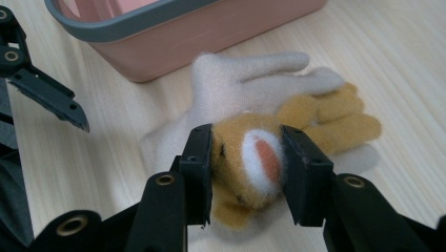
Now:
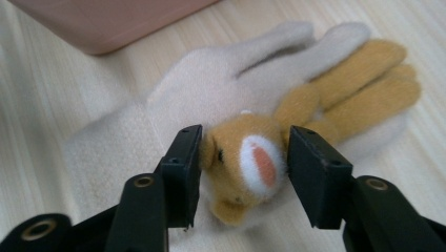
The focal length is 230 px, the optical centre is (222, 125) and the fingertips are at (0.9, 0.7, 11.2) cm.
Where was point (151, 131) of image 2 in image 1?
[176, 144]
